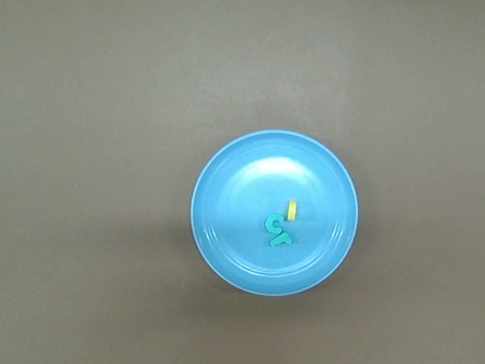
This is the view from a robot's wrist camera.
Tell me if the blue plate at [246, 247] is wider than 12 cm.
yes
